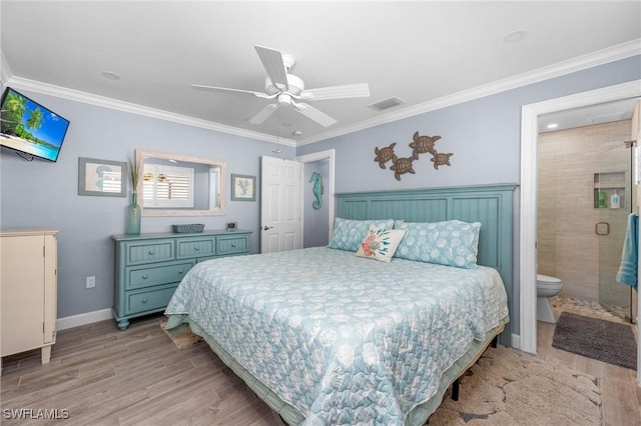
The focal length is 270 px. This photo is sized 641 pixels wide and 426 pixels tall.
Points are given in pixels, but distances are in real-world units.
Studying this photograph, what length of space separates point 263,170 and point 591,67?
12.2ft

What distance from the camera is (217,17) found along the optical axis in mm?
1744

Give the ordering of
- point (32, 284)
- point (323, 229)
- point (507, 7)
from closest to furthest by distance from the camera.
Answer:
point (507, 7) < point (32, 284) < point (323, 229)

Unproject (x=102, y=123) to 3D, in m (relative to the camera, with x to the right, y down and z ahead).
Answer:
(-2.42, -0.99, 3.04)

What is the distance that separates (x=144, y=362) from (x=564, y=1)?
3.80 meters

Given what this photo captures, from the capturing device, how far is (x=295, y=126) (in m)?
3.98

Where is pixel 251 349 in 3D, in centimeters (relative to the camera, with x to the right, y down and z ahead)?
(-39, 78, 156)

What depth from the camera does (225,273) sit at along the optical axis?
2047mm

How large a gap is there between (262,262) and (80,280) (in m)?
2.13

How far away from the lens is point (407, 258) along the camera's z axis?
2629 mm

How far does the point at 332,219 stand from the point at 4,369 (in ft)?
11.4

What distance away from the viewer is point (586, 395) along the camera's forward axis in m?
1.81

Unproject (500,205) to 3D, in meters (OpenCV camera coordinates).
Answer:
(1.67, -0.07, 2.55)

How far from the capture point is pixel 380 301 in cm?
148

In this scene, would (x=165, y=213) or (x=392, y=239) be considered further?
(x=165, y=213)

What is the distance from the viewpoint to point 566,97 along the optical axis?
88.8 inches

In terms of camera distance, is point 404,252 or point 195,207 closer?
point 404,252

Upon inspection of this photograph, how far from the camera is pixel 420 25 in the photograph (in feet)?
5.90

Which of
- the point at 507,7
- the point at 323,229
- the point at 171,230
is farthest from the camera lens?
the point at 323,229

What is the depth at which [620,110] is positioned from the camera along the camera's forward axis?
292 centimetres

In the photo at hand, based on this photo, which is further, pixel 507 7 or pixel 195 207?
pixel 195 207

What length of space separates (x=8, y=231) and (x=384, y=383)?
2.83 meters

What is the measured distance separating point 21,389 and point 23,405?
0.23 m
